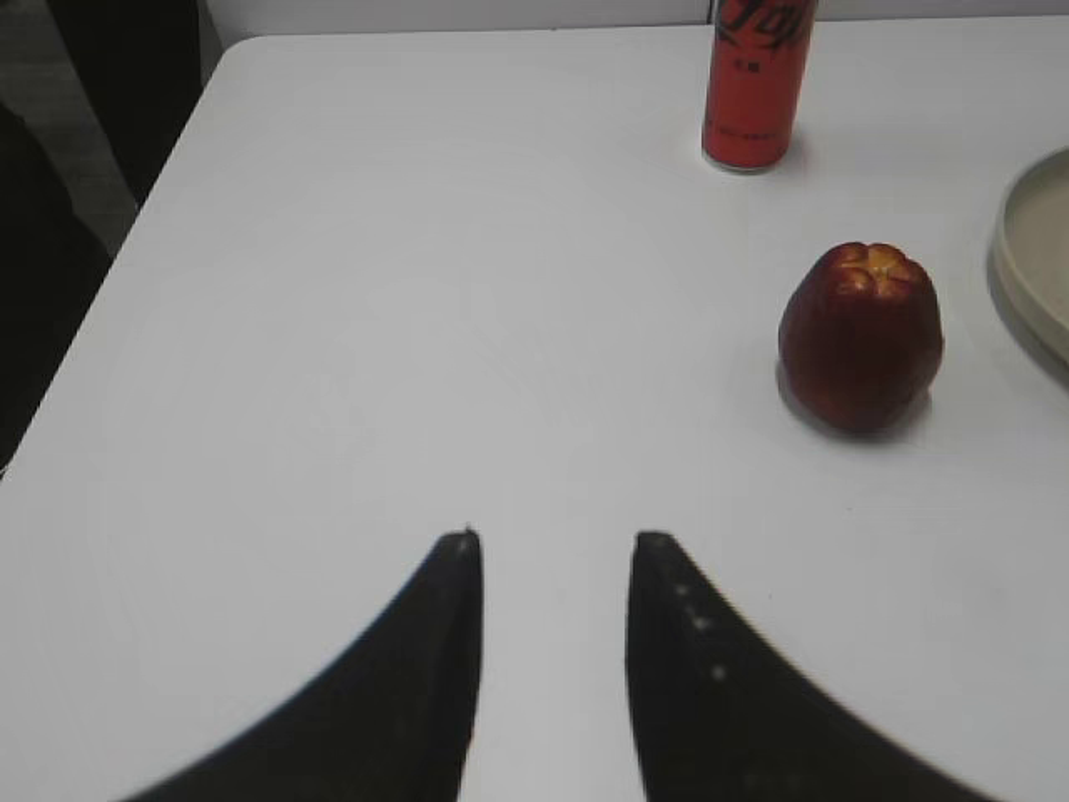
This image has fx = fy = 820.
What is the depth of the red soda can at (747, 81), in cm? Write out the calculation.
Real size: about 5.0 cm
Edges: (711, 77), (799, 88)
Size in pixels = sqrt((799 - 711)^2 + (88 - 77)^2) = 89 px
Distance = focal length * real size / size in pixels = 820 * 5.0 / 89 = 46.1 cm
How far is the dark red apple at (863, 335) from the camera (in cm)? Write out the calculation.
Real size: about 8.9 cm
Edges: (825, 432), (898, 249)
Size in pixels = sqrt((898 - 825)^2 + (432 - 249)^2) = 197 px
Distance = focal length * real size / size in pixels = 820 * 8.9 / 197 = 37.0 cm
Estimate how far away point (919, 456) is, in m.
0.374
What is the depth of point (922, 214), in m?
0.479
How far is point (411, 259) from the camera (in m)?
0.464
